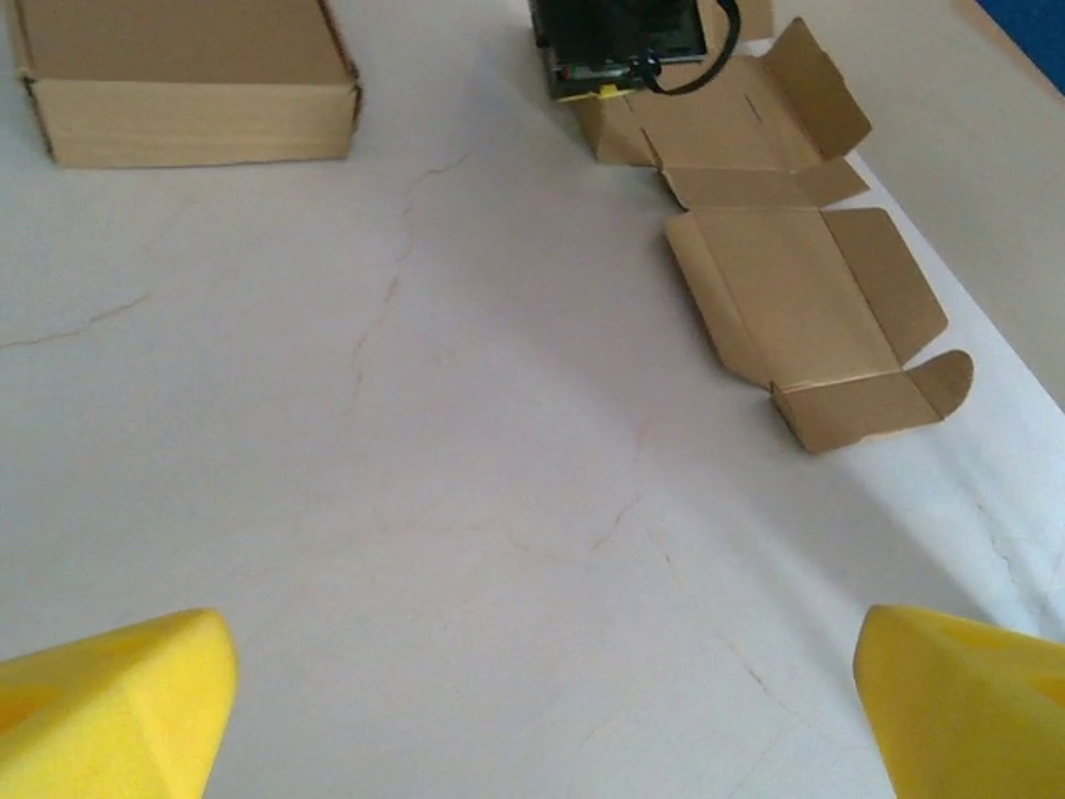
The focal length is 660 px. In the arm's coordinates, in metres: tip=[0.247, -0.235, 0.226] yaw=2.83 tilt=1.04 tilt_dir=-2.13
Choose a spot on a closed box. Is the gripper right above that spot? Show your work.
Closed box: pixel (183, 75)
Going straight down, the gripper lands at: (345, 738)
Gap right in the picture ≈ -0.128 m
Gap up in the picture ≈ 0.283 m
Picture right, in the arm's axes = (cos(yaw), sin(yaw)) = (cos(2.83), sin(2.83)) = (-0.952, 0.307)
Picture up, in the arm's axes = (-sin(yaw), cos(yaw)) = (-0.307, -0.952)
Move = gap right × picture right + gap up × picture up = -0.128 × (-0.952, 0.307) + 0.283 × (-0.307, -0.952) = (0.035, -0.309) m
New position = tip + move = (0.247, -0.235) + (0.035, -0.309) = (0.282, -0.544) m
Length of the move = √(0.035² + (-0.309)²) = 0.311 m
Lined up (within 0.02 m)? 0.311 ≥ 0.02, so no
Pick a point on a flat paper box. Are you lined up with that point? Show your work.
Flat paper box: pixel (799, 308)
Going straight down, the gripper lands at: (345, 738)
Gap right in the picture ≈ 0.285 m
Gap up in the picture ≈ 0.288 m
Picture right, in the arm's axes = (cos(yaw), sin(yaw)) = (cos(2.83), sin(2.83)) = (-0.952, 0.307)
Picture up, in the arm's axes = (-sin(yaw), cos(yaw)) = (-0.307, -0.952)
Move = gap right × picture right + gap up × picture up = 0.285 × (-0.952, 0.307) + 0.288 × (-0.307, -0.952) = (-0.360, -0.187) m
New position = tip + move = (0.247, -0.235) + (-0.360, -0.187) = (-0.113, -0.422) m
Length of the move = √((-0.360)² + (-0.187)²) = 0.406 m
Lined up (within 0.02 m)? 0.406 ≥ 0.02, so no
